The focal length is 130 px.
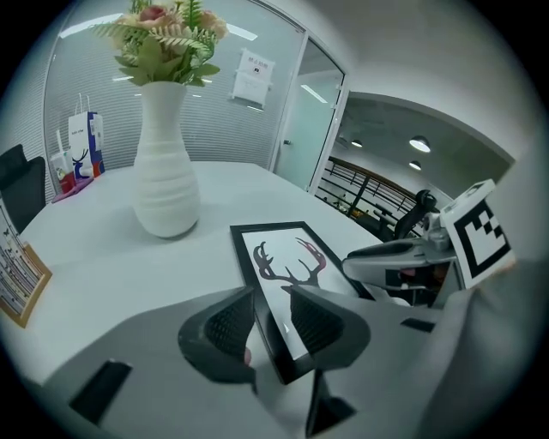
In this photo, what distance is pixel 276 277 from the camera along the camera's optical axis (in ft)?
0.48

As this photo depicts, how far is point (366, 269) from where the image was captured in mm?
121

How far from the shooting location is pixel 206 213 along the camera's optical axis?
0.773ft

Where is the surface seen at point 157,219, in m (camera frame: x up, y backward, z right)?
(0.001, -0.128, -0.144)

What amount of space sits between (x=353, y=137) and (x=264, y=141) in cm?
548.4

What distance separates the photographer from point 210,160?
41.11 inches

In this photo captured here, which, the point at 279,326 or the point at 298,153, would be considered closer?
the point at 279,326

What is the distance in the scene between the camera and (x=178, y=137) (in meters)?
0.12

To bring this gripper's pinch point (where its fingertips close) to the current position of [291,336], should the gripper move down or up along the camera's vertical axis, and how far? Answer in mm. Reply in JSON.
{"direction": "down", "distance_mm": 52}

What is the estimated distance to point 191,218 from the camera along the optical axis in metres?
0.17

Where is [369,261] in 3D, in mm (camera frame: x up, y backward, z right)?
(-46, -120, 105)

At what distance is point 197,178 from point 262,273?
15.48 inches

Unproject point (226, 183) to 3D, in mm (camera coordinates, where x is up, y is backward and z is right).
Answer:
(122, -393, -154)

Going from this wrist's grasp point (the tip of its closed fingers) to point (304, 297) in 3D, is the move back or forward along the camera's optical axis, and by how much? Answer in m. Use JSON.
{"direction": "back", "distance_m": 0.024}

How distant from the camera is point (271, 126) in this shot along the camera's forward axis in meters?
1.18

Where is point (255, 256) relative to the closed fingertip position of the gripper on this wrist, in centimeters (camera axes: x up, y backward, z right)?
(0.6, -5.6, -3.2)

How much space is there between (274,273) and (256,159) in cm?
138.9

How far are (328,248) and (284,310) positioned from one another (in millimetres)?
134

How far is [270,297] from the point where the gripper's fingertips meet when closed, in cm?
3.3

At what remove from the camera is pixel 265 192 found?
1.290 ft

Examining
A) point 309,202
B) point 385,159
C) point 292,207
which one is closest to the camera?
point 292,207

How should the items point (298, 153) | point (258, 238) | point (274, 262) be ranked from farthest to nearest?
1. point (298, 153)
2. point (258, 238)
3. point (274, 262)

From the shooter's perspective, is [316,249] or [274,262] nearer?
[274,262]

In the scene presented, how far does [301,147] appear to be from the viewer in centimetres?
205.4

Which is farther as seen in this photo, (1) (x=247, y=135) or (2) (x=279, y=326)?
(1) (x=247, y=135)

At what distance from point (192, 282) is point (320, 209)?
36.0 cm

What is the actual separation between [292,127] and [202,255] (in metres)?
2.68
